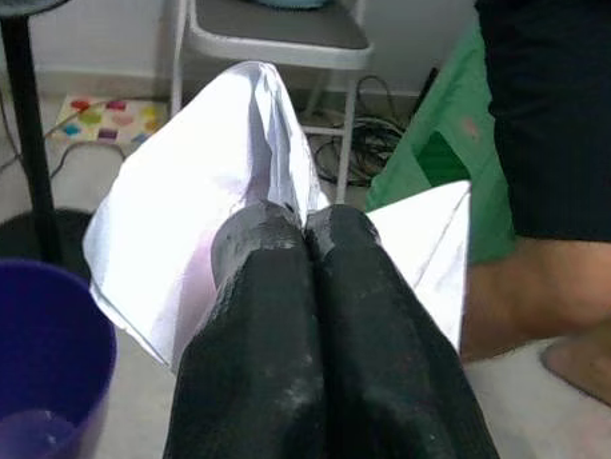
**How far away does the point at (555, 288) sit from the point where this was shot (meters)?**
0.591

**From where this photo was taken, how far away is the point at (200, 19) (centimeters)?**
99.0

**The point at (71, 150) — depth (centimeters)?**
120.4

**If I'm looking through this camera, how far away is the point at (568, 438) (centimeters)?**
99.6

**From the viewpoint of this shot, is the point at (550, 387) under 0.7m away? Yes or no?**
no

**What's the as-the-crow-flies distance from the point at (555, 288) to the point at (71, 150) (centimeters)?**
103.9

